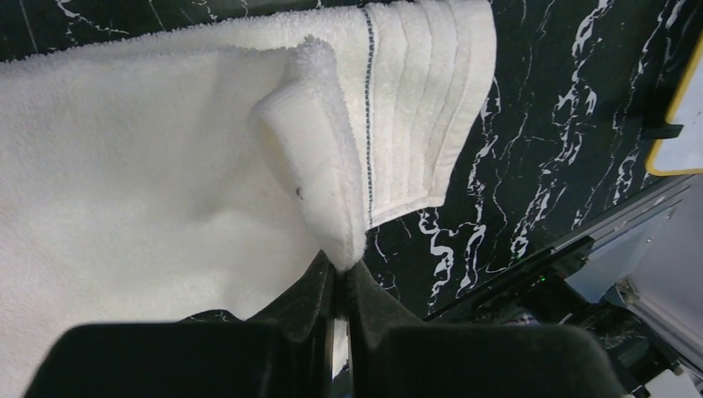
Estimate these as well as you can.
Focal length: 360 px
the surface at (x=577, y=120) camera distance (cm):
31.9
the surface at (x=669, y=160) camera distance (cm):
37.4
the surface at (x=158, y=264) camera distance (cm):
19.9
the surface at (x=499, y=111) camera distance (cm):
26.8
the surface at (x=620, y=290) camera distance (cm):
69.0
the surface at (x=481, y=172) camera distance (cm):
30.1
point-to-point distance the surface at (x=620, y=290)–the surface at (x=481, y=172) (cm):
60.7
